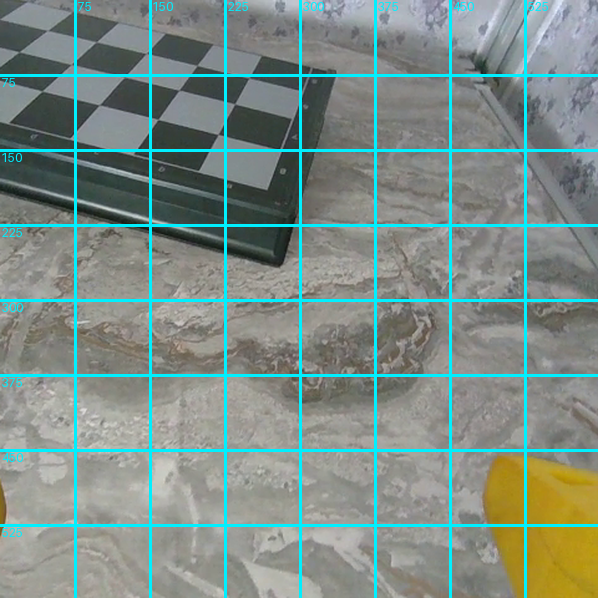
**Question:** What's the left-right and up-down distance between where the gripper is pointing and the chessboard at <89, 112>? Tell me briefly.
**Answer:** Needs 3.7 inches to the left and 1.9 inches up to point at the chessboard at <89, 112>.

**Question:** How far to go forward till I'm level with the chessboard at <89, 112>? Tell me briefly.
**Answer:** About 10.0 inches.

